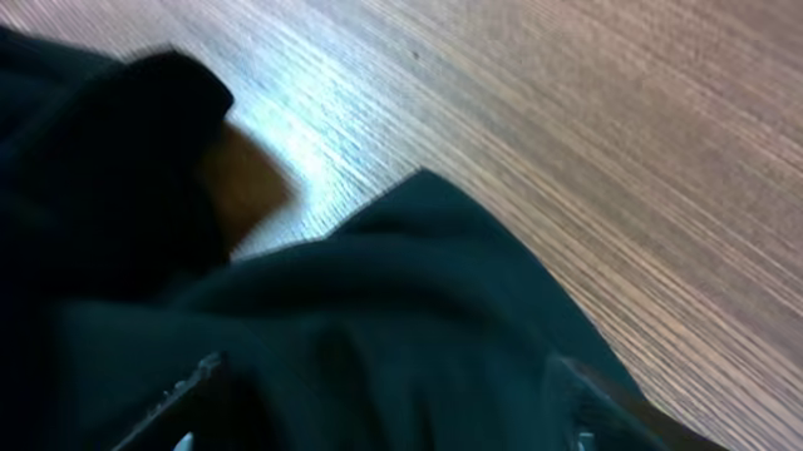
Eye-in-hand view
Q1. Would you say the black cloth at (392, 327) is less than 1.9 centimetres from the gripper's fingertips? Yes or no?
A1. no

